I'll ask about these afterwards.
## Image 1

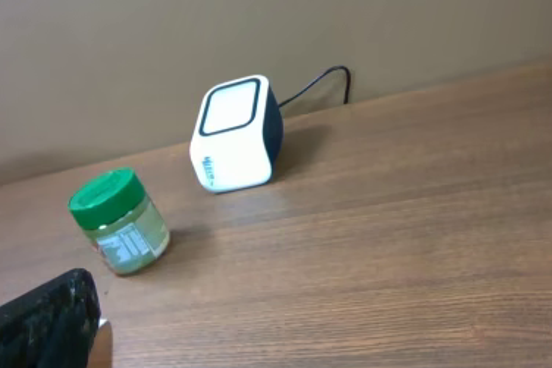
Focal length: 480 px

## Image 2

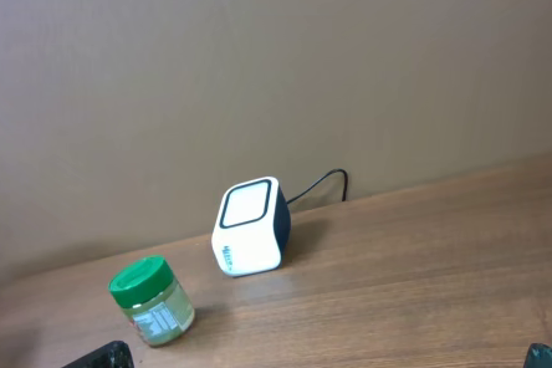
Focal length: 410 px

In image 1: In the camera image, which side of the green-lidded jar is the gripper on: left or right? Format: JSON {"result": "right"}
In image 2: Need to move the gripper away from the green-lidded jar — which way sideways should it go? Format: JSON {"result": "right"}
